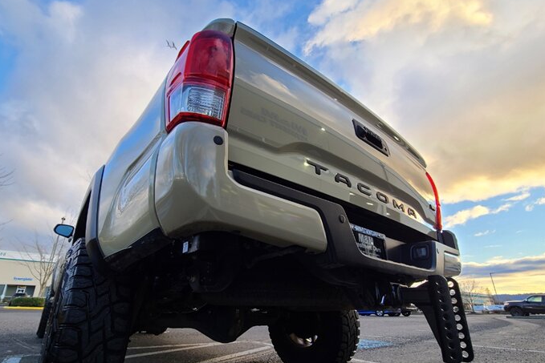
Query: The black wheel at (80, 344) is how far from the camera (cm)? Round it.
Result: Roughly 186cm from the viewpoint.
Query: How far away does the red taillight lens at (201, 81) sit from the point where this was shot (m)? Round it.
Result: Its depth is about 1.59m.
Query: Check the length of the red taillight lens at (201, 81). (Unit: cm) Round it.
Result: That's around 48cm.
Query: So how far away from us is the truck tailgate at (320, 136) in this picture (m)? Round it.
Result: It's 1.87m away.
